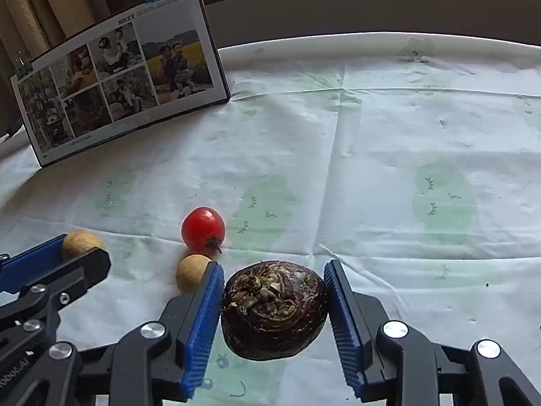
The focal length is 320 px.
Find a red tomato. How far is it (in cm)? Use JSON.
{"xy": [203, 228], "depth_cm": 19.2}
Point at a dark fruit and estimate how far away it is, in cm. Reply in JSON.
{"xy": [275, 303], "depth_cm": 10.3}
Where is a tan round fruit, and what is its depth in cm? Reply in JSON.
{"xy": [79, 242], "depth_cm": 15.0}
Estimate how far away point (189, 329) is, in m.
0.078
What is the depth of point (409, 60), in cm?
32.5
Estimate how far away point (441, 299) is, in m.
0.142
